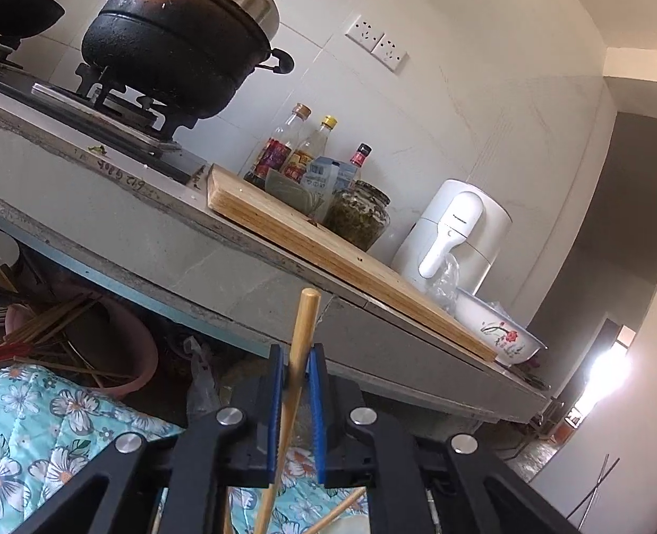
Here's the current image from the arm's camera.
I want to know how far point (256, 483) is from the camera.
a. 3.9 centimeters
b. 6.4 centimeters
b.
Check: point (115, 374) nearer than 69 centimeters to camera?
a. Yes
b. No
a.
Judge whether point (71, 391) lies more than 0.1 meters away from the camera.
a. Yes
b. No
a.
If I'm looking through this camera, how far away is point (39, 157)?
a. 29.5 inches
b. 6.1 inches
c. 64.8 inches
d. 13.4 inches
b.
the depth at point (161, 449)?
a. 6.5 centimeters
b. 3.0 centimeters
a.
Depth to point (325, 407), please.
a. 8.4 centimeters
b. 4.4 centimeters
a.
